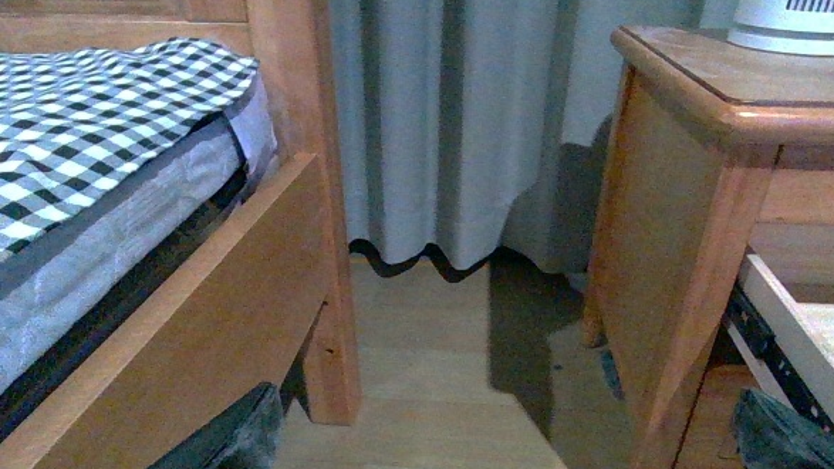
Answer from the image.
Which way to the nightstand at x=682, y=223 from the tool tip, left or right?
A: right
B: left
A: right
What's the approach distance from the fingertips to the checked sheet at x=85, y=125?
A: 24.5cm
B: 43.2cm
A: 24.5cm
Which way is the checked sheet at x=85, y=125 from the fingertips, left or right, and how far?
A: right by 21.7cm
B: left by 21.7cm
B: left by 21.7cm
How much does the wrist need to advance for the fingertips to be even with the nightstand at x=682, y=223?
A: 37.3cm
B: 26.1cm
A: 37.3cm
